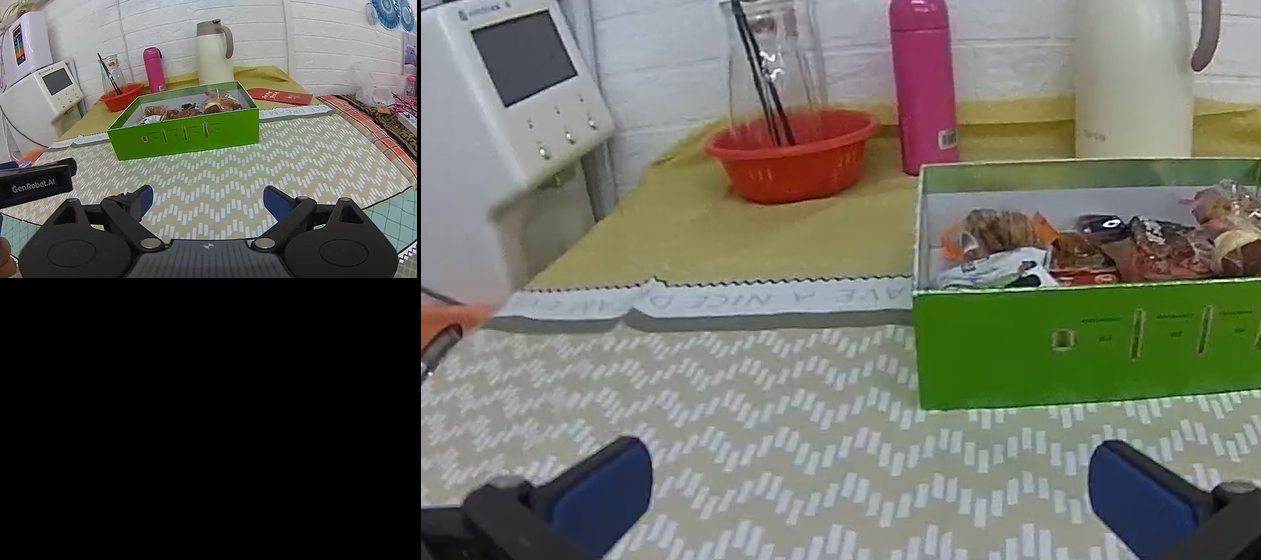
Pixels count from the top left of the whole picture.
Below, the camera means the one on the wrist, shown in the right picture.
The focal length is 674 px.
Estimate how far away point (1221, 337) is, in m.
0.31
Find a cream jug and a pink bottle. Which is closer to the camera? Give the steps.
Cream jug: pixel (1137, 42), depth ≈ 60.5 cm
Pink bottle: pixel (923, 79), depth ≈ 67.9 cm
Comparison: 60.5 < 67.9
Closer to the camera: cream jug
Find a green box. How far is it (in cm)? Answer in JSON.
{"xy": [1153, 345], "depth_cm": 31.6}
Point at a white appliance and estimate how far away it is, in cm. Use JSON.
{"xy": [433, 104], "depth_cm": 57.6}
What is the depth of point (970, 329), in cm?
32.0
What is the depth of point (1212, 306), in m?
0.30
